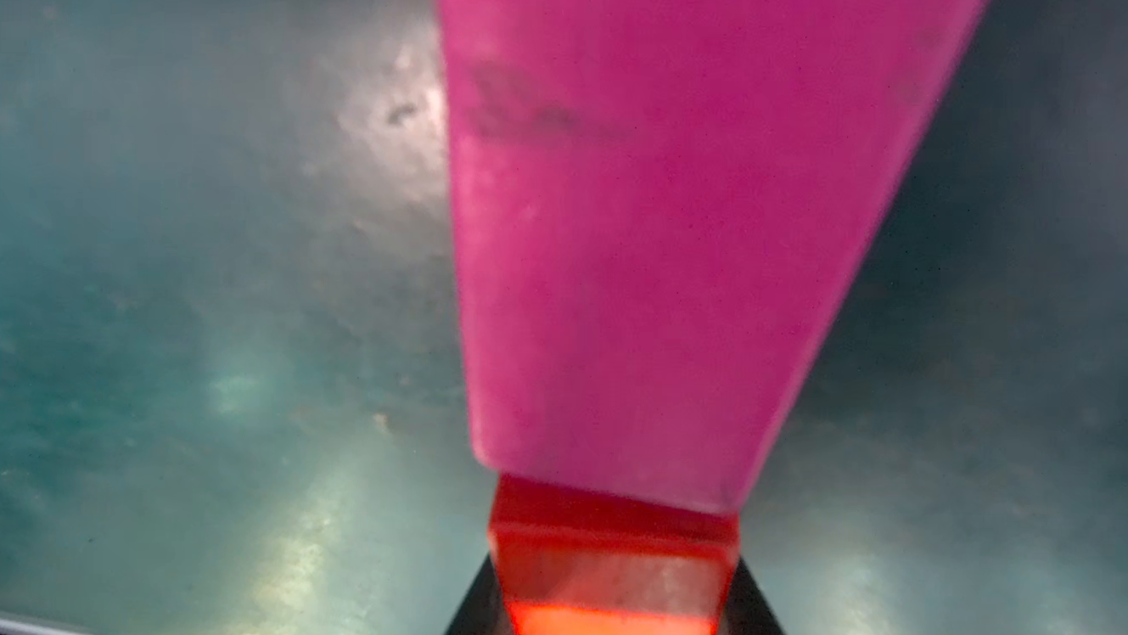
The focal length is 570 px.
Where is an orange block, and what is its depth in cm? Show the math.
Position in the image: (613, 572)
Opposite edges: (499, 586), (716, 624)
Apparent size = √((716 − 499)² + (624 − 586)²) = 220 px
Actual size ≈ 3.1 cm
Distance = focal length × actual size ÷ apparent size = 570 × 3.1 ÷ 220 = 8.0 cm
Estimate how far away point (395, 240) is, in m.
0.065
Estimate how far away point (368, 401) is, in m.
0.084
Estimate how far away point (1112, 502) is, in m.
0.076
